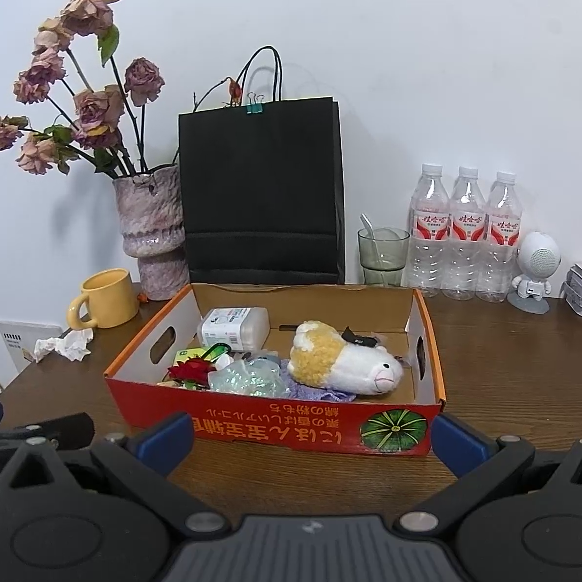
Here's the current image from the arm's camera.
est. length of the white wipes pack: 94 millimeters
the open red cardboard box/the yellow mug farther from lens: the yellow mug
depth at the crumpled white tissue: 491 millimeters
